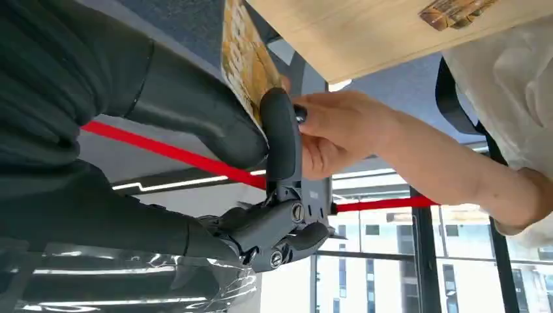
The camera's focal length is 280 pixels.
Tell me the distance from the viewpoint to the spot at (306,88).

I'd say 138.6cm.

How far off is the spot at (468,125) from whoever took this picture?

It's 84.3cm away.

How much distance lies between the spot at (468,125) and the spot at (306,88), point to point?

About 73.6cm, straight-line.

